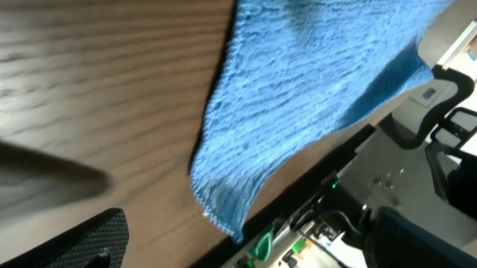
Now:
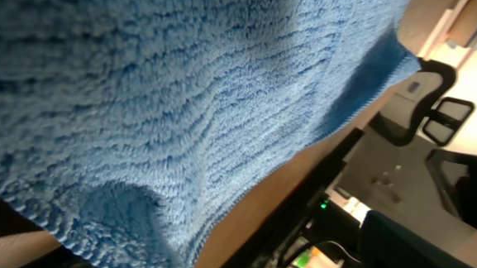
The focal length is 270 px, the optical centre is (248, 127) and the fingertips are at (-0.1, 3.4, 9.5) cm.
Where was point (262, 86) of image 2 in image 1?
[320, 81]
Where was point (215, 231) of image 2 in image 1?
[267, 182]
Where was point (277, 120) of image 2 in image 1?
[320, 106]
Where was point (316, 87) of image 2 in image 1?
[348, 85]
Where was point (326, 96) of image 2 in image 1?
[353, 93]
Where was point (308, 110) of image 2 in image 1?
[339, 101]
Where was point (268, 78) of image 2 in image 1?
[325, 77]
